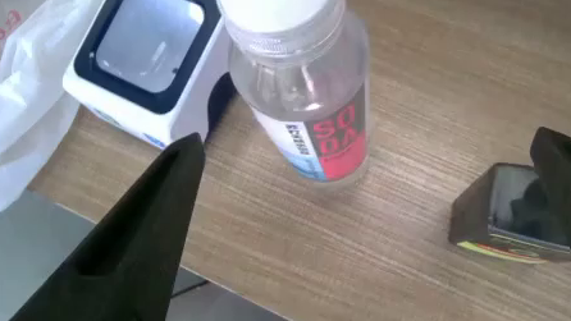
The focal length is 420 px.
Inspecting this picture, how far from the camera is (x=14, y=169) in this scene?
0.330 meters

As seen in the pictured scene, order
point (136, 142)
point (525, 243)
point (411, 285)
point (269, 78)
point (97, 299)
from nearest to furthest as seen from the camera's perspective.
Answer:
1. point (97, 299)
2. point (269, 78)
3. point (525, 243)
4. point (411, 285)
5. point (136, 142)

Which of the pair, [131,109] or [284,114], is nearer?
[284,114]

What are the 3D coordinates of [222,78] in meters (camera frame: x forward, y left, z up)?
(0.308, 0.044, 0.059)

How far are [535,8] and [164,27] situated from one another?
27.9cm

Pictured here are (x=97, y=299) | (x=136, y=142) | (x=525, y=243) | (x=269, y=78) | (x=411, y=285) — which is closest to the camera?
(x=97, y=299)

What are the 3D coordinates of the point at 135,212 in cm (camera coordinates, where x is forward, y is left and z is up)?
(9.5, 3.2, -1.1)

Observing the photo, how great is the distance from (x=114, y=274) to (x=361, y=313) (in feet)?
0.771

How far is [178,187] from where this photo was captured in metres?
0.106

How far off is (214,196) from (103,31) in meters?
0.137

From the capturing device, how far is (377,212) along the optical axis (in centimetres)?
29.6

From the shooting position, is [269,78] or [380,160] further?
[380,160]

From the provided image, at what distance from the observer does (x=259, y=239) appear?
308 millimetres

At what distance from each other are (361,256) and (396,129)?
3.82 inches

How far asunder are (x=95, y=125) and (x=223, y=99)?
0.112m

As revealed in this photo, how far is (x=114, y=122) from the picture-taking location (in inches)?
12.40

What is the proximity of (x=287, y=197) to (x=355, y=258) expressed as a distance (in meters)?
0.067

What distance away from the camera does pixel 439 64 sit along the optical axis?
0.314 metres

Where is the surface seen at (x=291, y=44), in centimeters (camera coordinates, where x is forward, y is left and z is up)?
(12.7, -0.2, 3.5)

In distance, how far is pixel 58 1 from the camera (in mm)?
352

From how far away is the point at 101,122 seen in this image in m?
0.355

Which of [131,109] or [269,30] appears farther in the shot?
[131,109]

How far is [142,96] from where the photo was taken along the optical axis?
28.5cm
